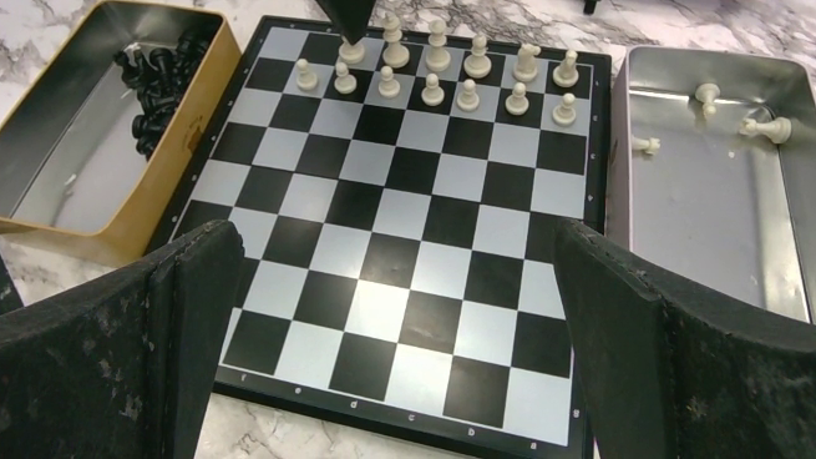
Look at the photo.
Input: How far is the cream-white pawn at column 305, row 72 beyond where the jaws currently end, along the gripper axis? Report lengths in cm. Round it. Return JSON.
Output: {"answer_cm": 23}
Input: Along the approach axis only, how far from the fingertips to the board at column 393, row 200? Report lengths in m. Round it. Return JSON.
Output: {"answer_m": 0.13}
